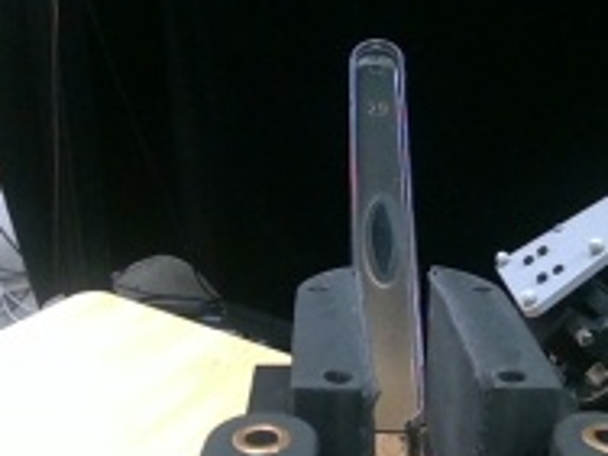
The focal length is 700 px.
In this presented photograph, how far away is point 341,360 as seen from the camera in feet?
0.274

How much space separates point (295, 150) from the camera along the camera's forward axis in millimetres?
1310

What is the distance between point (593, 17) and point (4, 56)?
100.4 centimetres

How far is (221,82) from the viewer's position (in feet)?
4.486

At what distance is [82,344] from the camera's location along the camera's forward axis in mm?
562

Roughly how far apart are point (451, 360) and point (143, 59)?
1.428 meters

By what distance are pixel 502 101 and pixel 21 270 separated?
4.454ft

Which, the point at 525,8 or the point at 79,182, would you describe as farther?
the point at 79,182

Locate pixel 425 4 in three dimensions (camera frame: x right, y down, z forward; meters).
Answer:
(0.182, -0.330, 1.075)

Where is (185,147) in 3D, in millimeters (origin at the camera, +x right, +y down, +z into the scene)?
(-242, -164, 1478)

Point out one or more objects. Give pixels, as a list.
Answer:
- metal utensil [383,228]

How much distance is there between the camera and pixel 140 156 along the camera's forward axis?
1.506m

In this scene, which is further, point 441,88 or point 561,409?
point 441,88

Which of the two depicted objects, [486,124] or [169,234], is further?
[169,234]

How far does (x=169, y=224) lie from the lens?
5.185 ft

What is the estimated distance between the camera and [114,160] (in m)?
1.483

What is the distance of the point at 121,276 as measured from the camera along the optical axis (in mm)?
1616

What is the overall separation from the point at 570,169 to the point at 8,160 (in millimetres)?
1025
